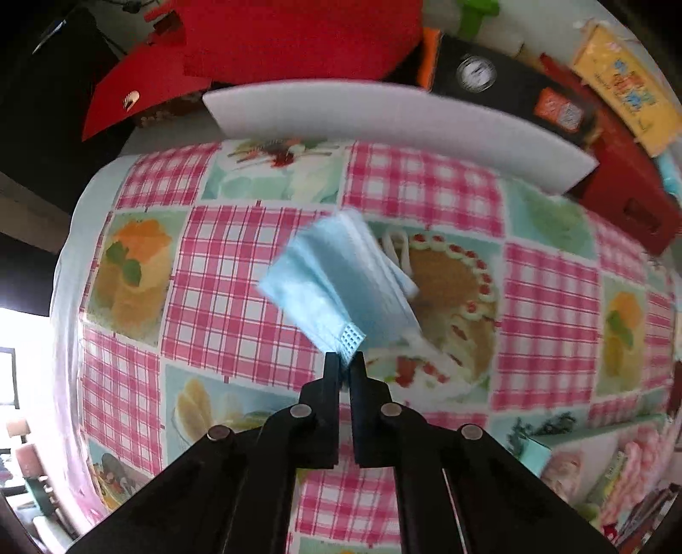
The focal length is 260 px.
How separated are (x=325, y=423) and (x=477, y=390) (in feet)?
0.410

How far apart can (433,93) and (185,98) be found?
38.8 cm

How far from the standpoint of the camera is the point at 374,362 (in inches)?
6.29

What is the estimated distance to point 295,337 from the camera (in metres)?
0.166

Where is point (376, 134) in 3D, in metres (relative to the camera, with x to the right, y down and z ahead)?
(0.034, -0.146, 0.208)

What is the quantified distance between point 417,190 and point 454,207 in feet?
0.098

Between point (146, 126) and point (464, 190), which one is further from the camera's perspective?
point (146, 126)

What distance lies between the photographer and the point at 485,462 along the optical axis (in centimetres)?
5.1

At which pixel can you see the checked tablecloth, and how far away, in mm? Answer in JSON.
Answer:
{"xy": [239, 307], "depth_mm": 170}

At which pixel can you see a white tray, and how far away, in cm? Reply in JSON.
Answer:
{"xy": [397, 119], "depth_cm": 18.7}

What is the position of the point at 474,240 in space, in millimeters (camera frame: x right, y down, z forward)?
(95, -38, 165)

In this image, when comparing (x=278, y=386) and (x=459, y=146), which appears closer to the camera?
(x=278, y=386)

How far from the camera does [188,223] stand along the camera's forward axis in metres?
0.182

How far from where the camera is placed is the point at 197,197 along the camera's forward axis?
7.30 inches

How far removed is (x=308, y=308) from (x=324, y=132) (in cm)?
18.2

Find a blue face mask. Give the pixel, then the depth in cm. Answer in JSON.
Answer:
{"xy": [337, 281], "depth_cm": 12.4}

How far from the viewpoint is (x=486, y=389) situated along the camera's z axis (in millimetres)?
150

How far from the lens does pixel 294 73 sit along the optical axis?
0.165 metres

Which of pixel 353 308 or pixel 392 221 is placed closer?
pixel 353 308

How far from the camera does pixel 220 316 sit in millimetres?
170
